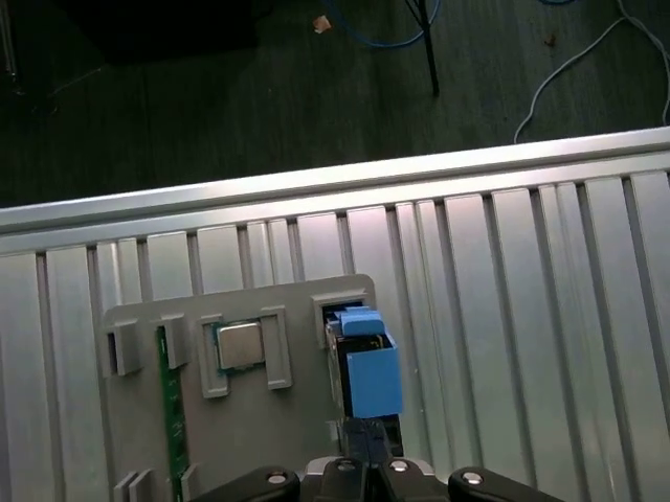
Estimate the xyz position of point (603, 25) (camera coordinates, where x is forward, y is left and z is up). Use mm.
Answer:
(1207, -791, 679)

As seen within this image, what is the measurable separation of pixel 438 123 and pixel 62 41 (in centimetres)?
107.3

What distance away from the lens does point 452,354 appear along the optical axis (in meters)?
0.32

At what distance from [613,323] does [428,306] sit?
0.493 feet

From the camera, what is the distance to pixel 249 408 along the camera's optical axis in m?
0.31

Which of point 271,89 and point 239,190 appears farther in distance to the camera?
point 271,89

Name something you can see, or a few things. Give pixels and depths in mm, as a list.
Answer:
- square chip (239, 343): 302 mm
- green memory stick (173, 413): 289 mm

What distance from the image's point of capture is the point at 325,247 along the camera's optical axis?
326mm

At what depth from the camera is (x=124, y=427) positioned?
0.998 feet

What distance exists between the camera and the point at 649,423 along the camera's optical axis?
323mm

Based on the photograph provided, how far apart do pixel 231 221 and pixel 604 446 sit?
1.121ft

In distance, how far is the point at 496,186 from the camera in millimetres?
335

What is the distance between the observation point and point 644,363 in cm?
32.6

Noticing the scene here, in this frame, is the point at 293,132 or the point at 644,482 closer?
the point at 644,482

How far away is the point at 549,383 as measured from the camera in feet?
1.06

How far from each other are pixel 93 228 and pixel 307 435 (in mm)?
229

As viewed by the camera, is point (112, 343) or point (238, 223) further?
point (238, 223)

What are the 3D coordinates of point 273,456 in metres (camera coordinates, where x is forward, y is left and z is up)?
(0.306, 0.046, -0.150)
